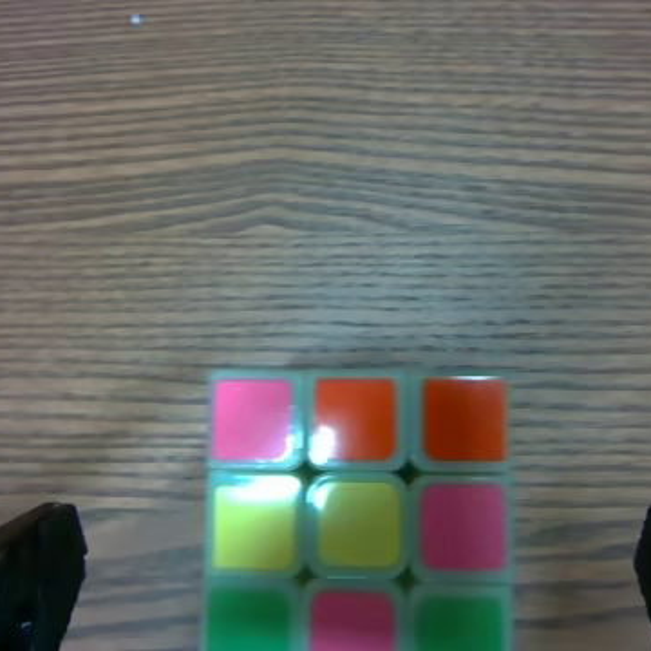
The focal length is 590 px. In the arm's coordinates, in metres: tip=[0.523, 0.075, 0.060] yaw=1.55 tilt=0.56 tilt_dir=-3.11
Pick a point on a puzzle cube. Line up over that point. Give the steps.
Puzzle cube: at (360, 507)
Spot straight below the gripper: (351, 527)
Error right in the picture ≈ 0.002 m
Error up in the picture ≈ 0.004 m
Picture right, in the arm's axes = (cos(yaw), sin(yaw)) = (cos(1.55), sin(1.55)) = (0.021, 1.000)
Picture up, in the arm's axes = (-sin(yaw), cos(yaw)) = (-1.000, 0.021)
Move = error right × picture right + error up × picture up = 0.002 × (0.021, 1.000) + 0.004 × (-1.000, 0.021) = (-0.004, 0.002) m
Goal = tip + move = (0.523, 0.075) + (-0.004, 0.002) = (0.519, 0.077) m
Distance to move = √((-0.004)² + 0.002²) = 0.004 m
Lined up to begin with (within 0.02 m)? 0.004 < 0.02, so yes
